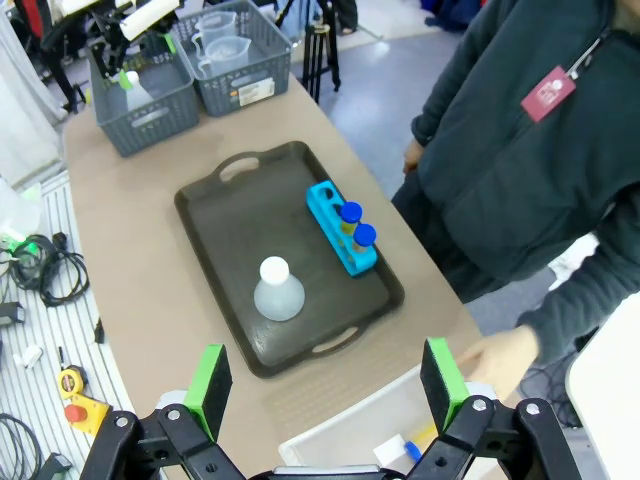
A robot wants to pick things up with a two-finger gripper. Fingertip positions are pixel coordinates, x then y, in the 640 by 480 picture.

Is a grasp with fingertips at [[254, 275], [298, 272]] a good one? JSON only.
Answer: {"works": true}

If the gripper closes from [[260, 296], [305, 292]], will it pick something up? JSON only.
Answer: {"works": false, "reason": "slips"}

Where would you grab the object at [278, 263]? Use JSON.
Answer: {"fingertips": [[255, 281], [296, 273]]}

